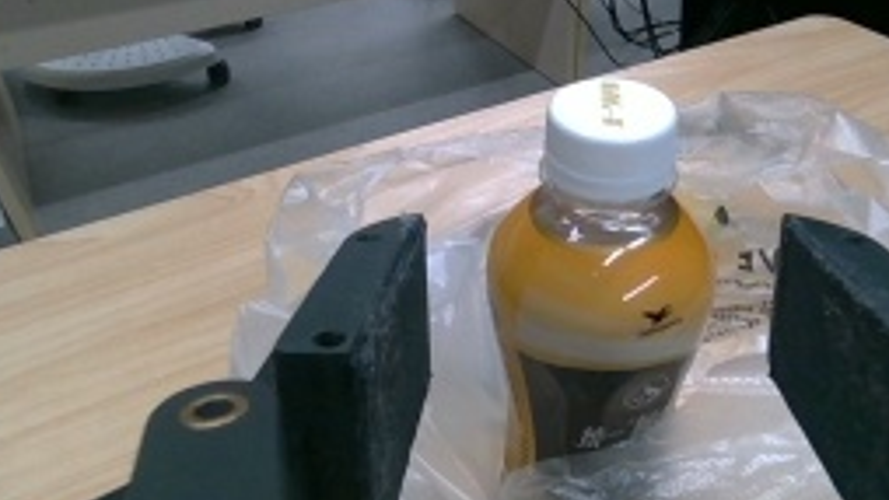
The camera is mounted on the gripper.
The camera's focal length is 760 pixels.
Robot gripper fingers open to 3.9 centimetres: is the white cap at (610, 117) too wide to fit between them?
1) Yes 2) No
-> 2
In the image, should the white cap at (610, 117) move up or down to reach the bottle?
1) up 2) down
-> 2
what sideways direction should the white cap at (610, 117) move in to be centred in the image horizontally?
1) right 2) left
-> 2
